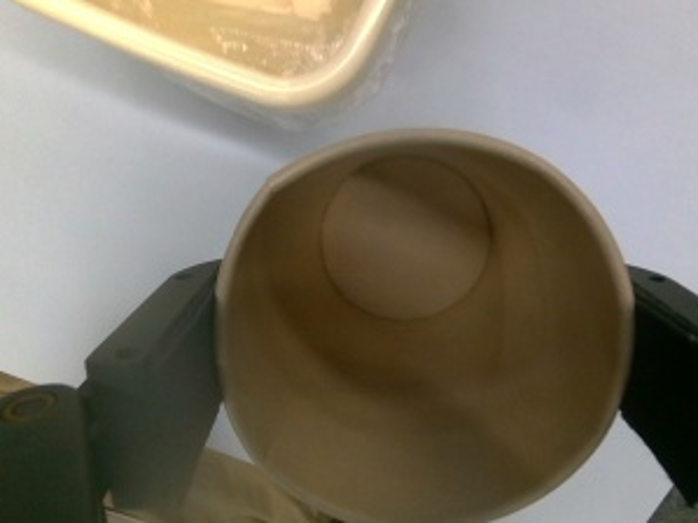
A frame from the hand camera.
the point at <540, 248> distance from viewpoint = 11.3 centimeters
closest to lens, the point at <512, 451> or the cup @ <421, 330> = the point at <512, 451>
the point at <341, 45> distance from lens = 14.7 centimeters
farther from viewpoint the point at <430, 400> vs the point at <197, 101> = the point at <197, 101>
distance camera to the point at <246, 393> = 9.2 centimeters
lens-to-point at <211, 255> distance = 31.5 centimeters
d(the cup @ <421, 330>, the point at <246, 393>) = 8.8 centimeters
